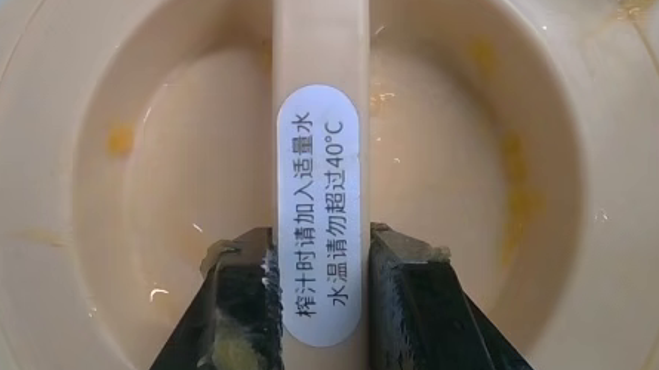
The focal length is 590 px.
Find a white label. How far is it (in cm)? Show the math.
Location: (319, 136)
Edge pixels: (317, 86), (321, 345)
Apparent size = √((321 - 317)² + (345 - 86)²) = 259 px
True size ≈ 4.2 cm
Depth = focal length · true size / apparent size = 590 · 4.2 / 259 = 9.6 cm
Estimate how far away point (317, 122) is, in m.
0.10
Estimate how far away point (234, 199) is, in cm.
11.8
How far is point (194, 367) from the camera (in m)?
0.07
